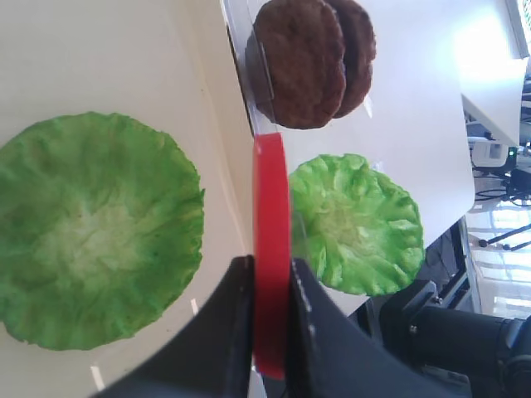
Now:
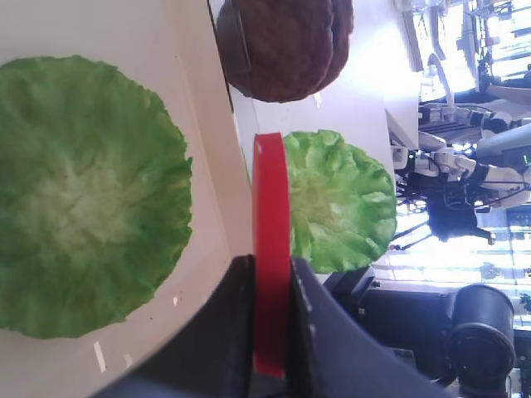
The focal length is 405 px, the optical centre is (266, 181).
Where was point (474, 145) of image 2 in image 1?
out of view
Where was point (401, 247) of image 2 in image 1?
[511, 247]
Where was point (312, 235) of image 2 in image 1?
[341, 256]
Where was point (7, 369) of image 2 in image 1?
[37, 369]
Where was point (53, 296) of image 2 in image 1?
[67, 315]
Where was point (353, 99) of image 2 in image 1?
[419, 104]
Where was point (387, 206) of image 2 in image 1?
[413, 235]
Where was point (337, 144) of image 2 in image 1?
[361, 169]
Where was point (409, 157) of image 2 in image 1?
[509, 154]
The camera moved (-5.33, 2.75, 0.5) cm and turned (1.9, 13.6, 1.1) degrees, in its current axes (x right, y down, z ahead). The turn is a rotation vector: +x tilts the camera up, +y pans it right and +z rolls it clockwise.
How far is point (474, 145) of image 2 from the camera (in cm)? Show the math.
Match in image 1: out of view, so can't triangulate
Estimated depth ~ 138.9 cm
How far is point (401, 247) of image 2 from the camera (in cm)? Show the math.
Match in image 1: (511, 247)
Lens distortion: small
Corrected for the turn = (511, 247) rotated by (-1.9, -13.6, -1.1) degrees = (396, 250)
Shift in x = 396 - 401 = -5 px, too small to triangulate
Estimated depth ~ 334.7 cm
